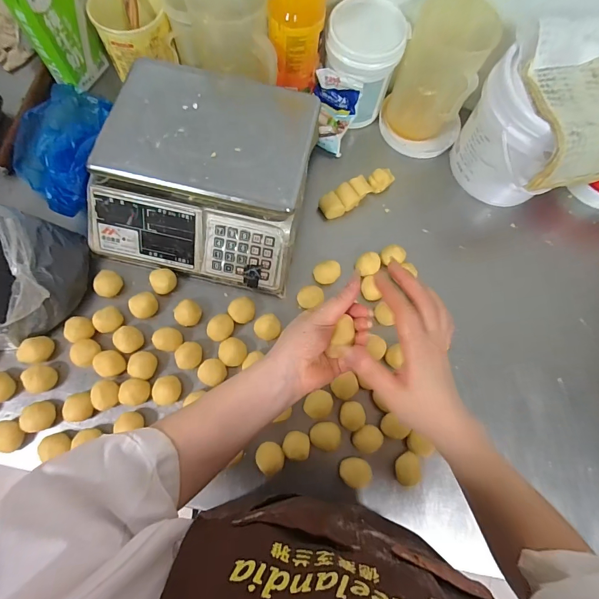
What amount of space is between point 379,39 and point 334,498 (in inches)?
29.05

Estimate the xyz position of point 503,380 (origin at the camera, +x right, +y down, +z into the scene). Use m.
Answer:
(0.345, 0.137, 0.603)

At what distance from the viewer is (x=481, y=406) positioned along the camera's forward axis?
1.920ft

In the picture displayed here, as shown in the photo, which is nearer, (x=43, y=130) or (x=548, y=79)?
(x=548, y=79)

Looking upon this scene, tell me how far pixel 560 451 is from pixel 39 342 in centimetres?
84.9

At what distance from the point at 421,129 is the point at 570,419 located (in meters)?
0.584

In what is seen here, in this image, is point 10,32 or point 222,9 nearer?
point 222,9

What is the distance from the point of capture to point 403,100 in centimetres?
65.5

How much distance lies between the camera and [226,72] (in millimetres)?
608

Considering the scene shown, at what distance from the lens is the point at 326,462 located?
0.580m

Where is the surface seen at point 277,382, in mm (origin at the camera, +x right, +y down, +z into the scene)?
(-21, 79, 341)

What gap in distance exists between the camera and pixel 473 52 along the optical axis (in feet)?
1.811

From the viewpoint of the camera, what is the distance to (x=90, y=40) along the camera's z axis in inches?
26.58

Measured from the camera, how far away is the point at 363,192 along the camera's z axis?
660mm

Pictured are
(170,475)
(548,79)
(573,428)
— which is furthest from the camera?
(573,428)

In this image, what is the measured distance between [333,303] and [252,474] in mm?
328

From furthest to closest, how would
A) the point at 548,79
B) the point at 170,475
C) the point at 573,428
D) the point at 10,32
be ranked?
the point at 10,32 → the point at 573,428 → the point at 548,79 → the point at 170,475

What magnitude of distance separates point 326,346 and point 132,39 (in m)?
0.657

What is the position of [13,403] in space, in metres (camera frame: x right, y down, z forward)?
(-0.438, 0.160, 0.545)

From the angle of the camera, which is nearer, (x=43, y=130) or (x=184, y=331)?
(x=184, y=331)

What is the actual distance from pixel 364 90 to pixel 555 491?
742 mm

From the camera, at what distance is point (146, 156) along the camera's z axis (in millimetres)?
541

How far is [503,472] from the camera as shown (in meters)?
0.328
